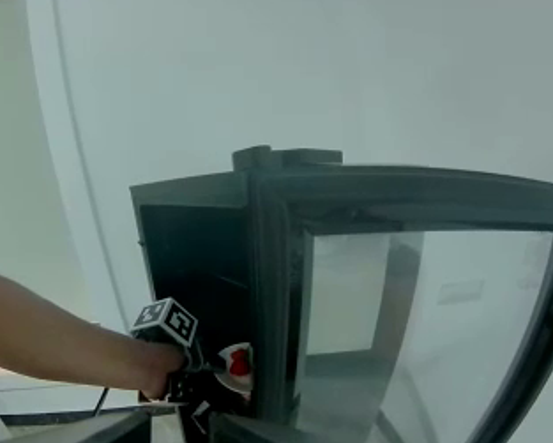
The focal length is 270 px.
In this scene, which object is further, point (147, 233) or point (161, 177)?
point (161, 177)

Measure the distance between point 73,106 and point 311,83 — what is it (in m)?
0.776

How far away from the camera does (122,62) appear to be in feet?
2.390

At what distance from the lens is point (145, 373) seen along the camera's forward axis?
0.280 metres

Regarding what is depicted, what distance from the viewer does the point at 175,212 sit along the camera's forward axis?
1.547ft

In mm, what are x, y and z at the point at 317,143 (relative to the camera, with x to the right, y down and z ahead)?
(142, -263, 959)

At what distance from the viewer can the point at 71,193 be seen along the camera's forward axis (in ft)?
2.366

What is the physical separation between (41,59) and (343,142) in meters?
1.050

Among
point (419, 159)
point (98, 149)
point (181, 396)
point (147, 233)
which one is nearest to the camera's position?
point (181, 396)

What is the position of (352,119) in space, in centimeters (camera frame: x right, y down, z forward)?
(27.0, -35.6, 97.3)

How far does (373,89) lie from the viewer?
967 mm

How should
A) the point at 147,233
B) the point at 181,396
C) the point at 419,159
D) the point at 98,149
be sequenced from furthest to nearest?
1. the point at 419,159
2. the point at 98,149
3. the point at 147,233
4. the point at 181,396

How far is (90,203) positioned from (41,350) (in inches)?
27.65

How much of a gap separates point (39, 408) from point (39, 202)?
1.024 metres

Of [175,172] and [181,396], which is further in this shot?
[175,172]

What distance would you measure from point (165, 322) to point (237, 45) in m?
0.875

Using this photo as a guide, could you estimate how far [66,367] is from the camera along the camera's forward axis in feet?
0.655

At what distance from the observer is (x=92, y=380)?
0.223 metres

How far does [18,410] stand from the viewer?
0.680 m

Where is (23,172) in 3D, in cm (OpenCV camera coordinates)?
(-90.1, -24.8, 72.4)

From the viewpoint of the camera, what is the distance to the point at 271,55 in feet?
2.857

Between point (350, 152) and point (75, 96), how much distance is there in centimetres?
93.3

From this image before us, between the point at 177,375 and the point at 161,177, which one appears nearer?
the point at 177,375
